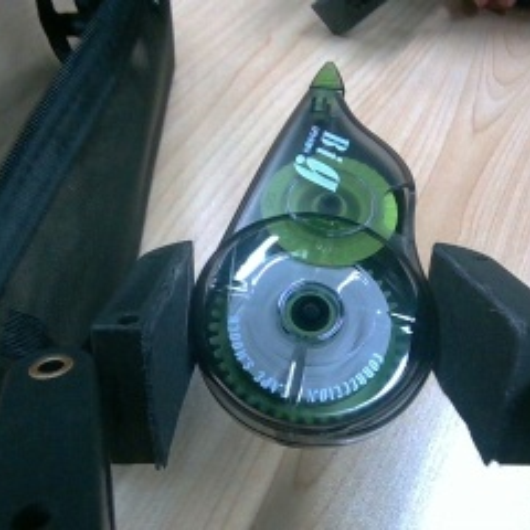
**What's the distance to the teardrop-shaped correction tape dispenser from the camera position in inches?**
3.7

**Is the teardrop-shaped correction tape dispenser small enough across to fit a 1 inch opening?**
no

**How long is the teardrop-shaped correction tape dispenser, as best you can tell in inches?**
2.6

